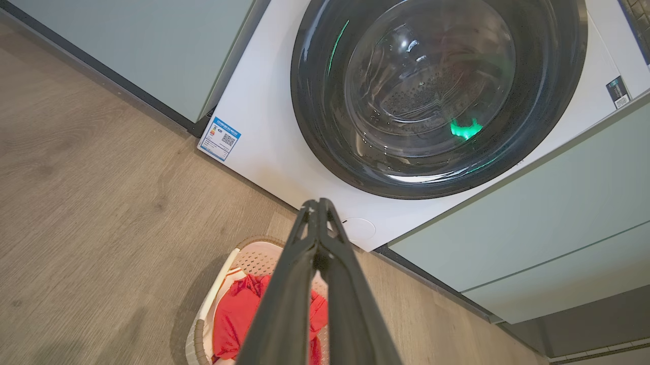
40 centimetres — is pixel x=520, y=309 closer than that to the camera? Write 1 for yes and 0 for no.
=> 0
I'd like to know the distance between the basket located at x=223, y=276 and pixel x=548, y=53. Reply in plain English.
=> In the real scene, the basket located at x=223, y=276 and pixel x=548, y=53 are separated by 60.6 centimetres, point to point.
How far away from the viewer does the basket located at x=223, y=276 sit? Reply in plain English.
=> The basket located at x=223, y=276 lies at roughly 34.9 centimetres from the camera.
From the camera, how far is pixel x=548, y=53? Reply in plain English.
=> Seen from the camera, pixel x=548, y=53 lies at a depth of 38.3 centimetres.
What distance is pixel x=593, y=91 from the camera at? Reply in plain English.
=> Pixel x=593, y=91 appears at a camera distance of 42.4 centimetres.
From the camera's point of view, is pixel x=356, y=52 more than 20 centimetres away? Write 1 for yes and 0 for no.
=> 1
